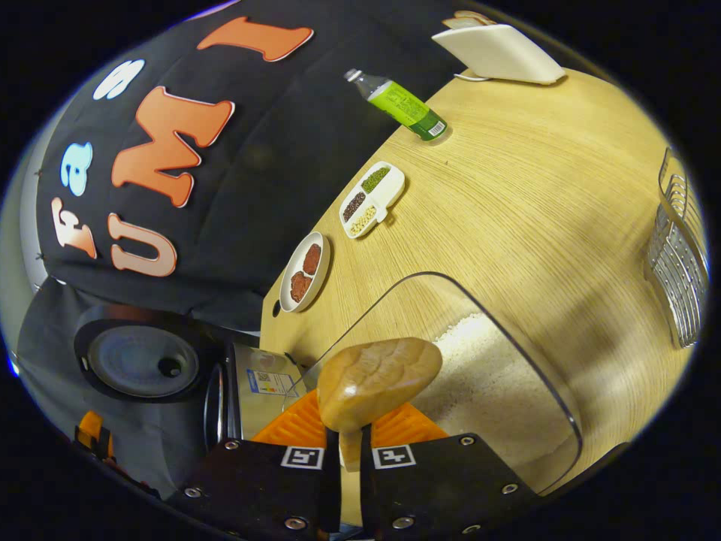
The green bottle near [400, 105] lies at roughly 11 in from the camera.
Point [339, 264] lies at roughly 19 in from the camera.
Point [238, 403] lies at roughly 8 in from the camera.
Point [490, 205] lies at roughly 10 in from the camera.
